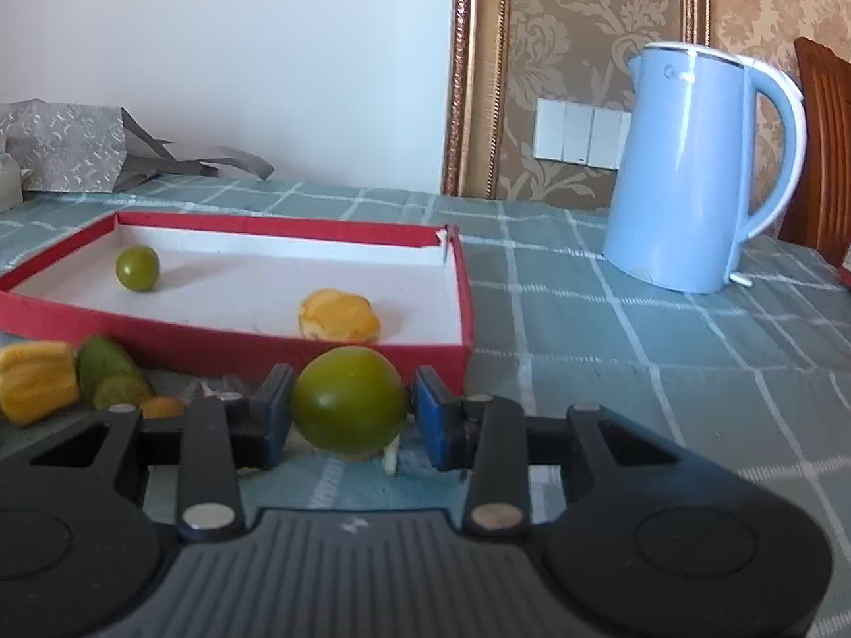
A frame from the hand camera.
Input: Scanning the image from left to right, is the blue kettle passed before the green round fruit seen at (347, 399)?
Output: No
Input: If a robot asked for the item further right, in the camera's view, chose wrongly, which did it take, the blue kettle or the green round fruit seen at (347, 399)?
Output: The green round fruit
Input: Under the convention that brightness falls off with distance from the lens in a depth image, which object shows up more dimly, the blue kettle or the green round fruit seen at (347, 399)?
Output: The blue kettle
